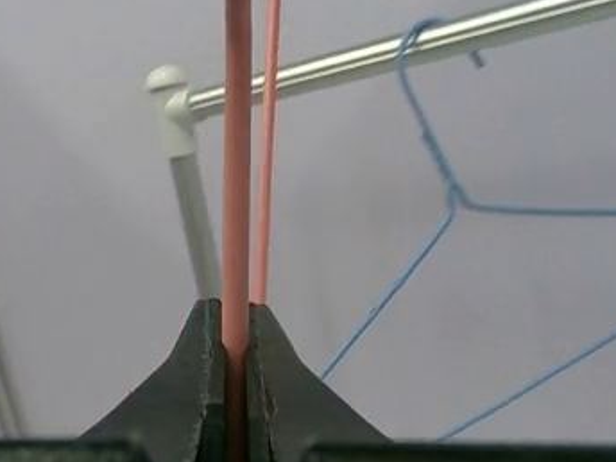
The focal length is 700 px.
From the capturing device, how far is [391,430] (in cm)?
72.9

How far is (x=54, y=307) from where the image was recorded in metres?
0.900

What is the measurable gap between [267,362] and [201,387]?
14mm

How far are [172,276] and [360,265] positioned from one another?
233mm

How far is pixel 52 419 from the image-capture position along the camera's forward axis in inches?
37.92

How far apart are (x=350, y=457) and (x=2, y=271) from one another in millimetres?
989

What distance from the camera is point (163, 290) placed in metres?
0.811

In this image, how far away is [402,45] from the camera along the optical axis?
1.306 ft

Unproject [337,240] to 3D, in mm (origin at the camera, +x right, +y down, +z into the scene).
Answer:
(28, 10, 699)

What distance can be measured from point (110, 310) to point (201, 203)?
41.2 centimetres

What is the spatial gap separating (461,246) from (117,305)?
431mm

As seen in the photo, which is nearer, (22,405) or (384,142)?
(384,142)

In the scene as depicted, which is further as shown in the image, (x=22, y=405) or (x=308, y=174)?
(x=22, y=405)

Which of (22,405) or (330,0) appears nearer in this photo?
(330,0)

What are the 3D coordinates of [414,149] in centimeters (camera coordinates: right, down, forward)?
(9.5, -7.4, 64.5)

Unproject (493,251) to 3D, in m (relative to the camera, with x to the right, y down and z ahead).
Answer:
(0.162, 0.018, 0.636)

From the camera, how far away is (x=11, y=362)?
969mm

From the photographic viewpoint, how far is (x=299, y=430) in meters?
0.083

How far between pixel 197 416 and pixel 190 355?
2.7cm

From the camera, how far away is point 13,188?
34.54 inches

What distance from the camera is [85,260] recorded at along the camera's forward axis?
854 millimetres

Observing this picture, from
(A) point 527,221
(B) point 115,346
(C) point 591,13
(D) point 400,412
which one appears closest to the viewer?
(C) point 591,13

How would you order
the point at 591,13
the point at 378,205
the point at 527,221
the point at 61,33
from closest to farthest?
the point at 591,13, the point at 527,221, the point at 378,205, the point at 61,33
